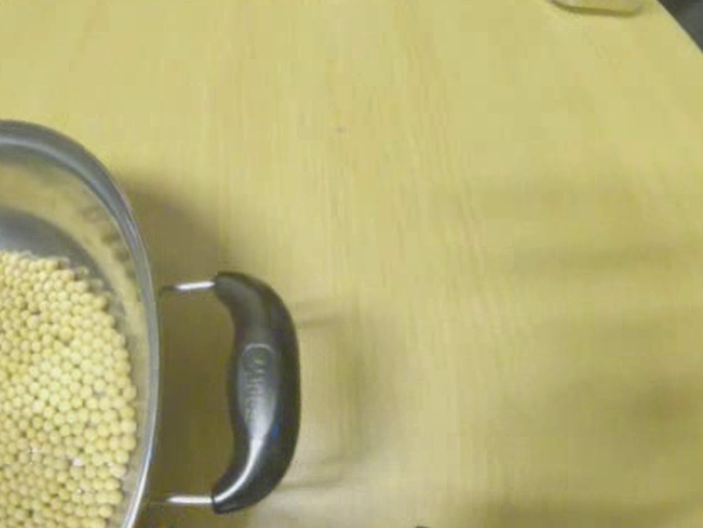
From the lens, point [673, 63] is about 303 mm away.
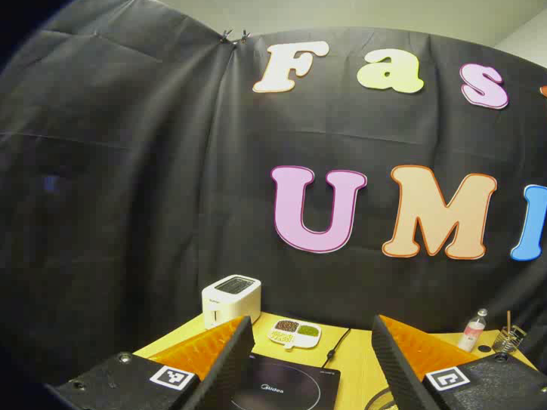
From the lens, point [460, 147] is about 545 mm away.
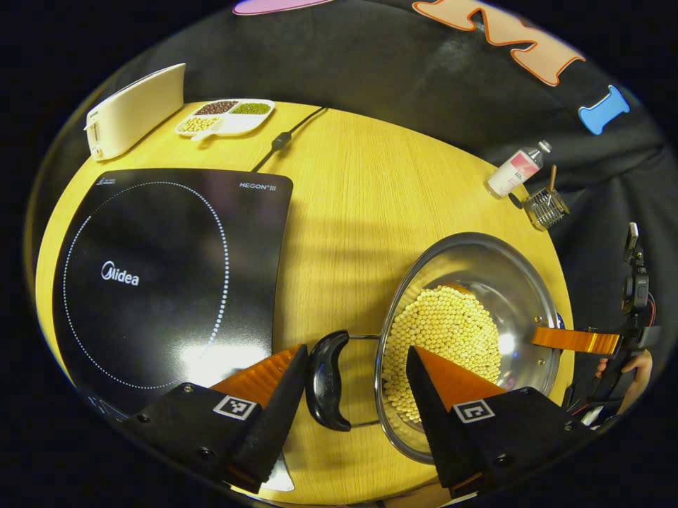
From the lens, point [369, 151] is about 324 mm away.
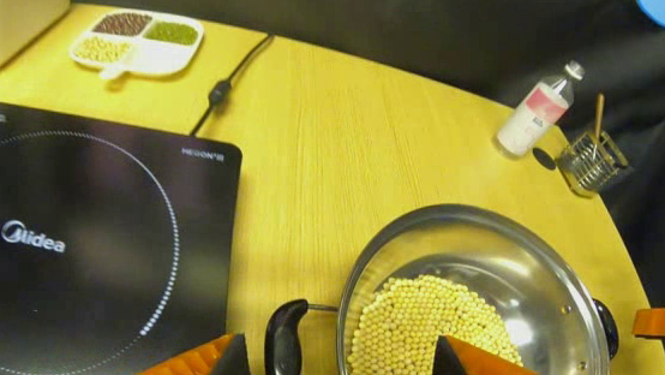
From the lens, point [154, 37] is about 410 mm away.
